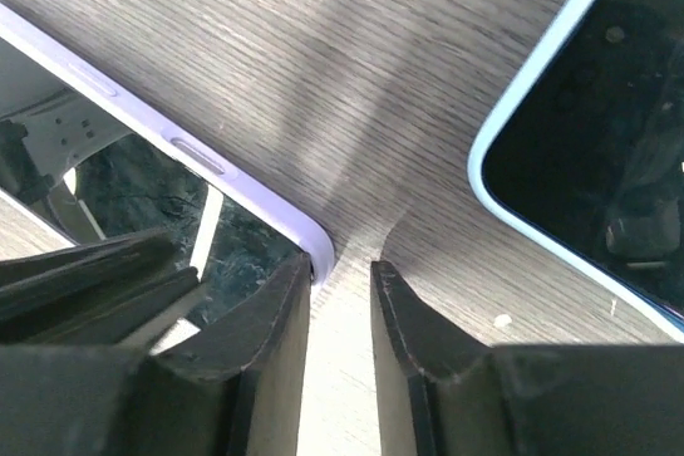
Q1. In the camera view, which side of the pink-edged phone seen at x=65, y=146, left or right, faces toward the gripper?
A1. right

Q2. Scanning the photo from its right edge to its left, does the centre come before or after the pink-edged phone seen at x=65, y=146?
A2. before

